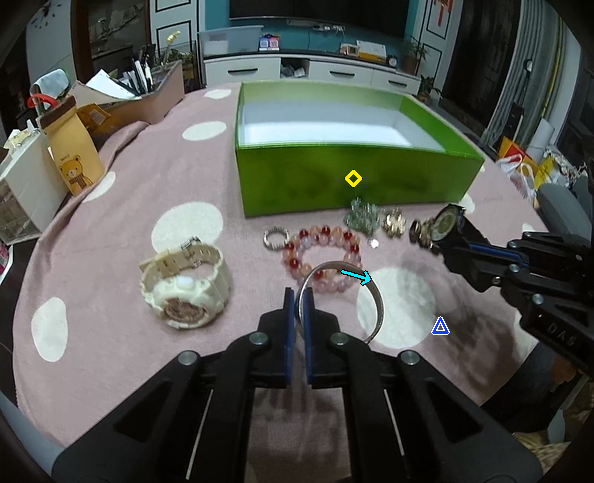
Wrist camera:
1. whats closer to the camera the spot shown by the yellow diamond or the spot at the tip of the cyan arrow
spot at the tip of the cyan arrow
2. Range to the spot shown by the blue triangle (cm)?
14.9
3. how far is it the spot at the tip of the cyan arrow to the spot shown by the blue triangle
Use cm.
8.1
